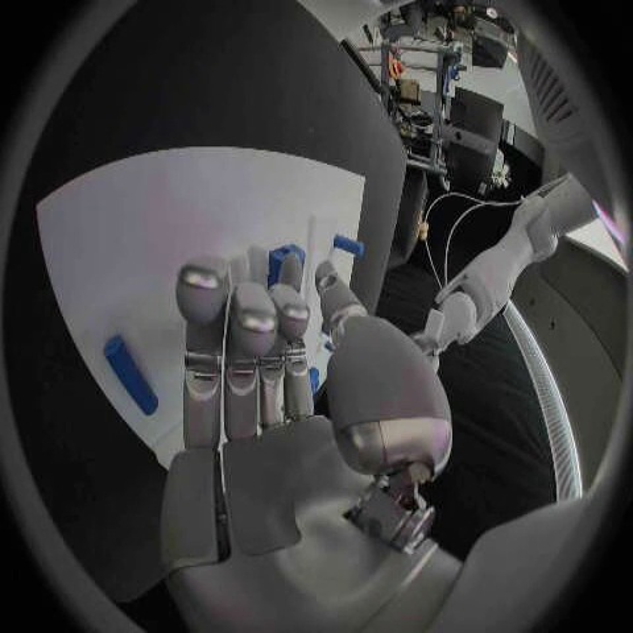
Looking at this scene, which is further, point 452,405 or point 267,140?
point 452,405

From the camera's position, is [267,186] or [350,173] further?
[350,173]

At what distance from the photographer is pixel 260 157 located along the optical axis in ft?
0.390

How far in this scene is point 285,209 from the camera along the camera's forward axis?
16.0 centimetres

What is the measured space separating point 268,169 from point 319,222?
0.307 feet

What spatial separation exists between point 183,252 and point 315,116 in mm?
173

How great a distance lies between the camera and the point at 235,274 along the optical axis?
0.139 metres

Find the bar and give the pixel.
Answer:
(131,373)

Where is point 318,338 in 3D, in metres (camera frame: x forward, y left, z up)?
(0.318, -0.014, -0.033)

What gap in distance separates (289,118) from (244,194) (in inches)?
3.08

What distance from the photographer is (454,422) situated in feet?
2.641

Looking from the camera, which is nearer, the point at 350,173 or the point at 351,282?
the point at 350,173

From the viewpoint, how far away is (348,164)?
0.225 m

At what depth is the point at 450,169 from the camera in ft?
2.529

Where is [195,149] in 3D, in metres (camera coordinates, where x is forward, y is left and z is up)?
(0.081, 0.074, 0.086)

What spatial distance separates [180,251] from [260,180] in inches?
3.08

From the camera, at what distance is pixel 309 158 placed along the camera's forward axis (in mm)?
165

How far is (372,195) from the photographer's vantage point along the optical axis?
334mm
